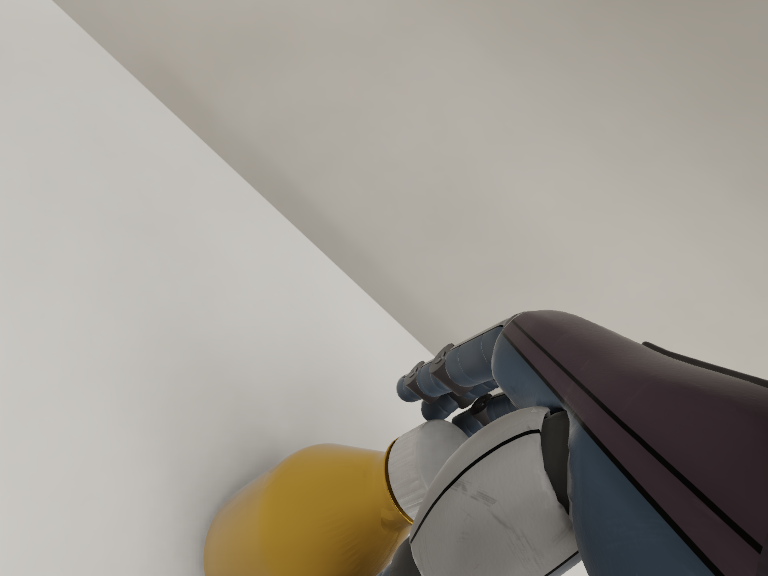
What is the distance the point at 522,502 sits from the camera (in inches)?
2.66

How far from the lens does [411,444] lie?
150 mm

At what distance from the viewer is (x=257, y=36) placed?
552mm

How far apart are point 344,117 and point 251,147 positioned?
0.163 meters

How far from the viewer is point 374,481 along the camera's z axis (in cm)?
16.3

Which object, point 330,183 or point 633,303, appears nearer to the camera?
point 633,303

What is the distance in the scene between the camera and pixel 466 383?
139mm

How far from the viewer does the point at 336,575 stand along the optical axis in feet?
0.555

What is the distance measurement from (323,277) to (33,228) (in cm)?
21.6

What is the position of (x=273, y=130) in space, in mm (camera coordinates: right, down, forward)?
(-158, -225, 610)

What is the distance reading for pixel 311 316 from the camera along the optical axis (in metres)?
0.371

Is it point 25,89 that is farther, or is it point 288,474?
point 25,89

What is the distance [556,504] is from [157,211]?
0.350 metres

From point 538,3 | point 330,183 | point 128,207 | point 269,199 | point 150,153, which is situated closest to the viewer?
point 128,207

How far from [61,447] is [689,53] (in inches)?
22.99

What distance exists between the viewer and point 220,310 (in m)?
0.319

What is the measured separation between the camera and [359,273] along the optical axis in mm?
681

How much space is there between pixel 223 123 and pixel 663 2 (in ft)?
1.810

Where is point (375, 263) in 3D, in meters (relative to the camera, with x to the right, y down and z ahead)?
(-0.013, -0.038, 0.660)

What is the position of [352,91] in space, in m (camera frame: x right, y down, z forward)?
(-0.040, -0.250, 0.544)

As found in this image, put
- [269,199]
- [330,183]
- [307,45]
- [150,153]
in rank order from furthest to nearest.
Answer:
1. [269,199]
2. [330,183]
3. [307,45]
4. [150,153]

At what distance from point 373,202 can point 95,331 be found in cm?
41.3
